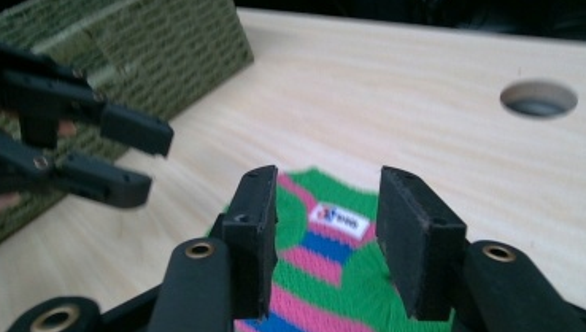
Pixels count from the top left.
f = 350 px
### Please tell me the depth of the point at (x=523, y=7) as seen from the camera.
127.3 cm

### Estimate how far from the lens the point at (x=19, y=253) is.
29.9 cm

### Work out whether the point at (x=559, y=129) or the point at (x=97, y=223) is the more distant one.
the point at (x=97, y=223)

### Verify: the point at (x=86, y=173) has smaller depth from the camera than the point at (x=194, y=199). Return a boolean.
true

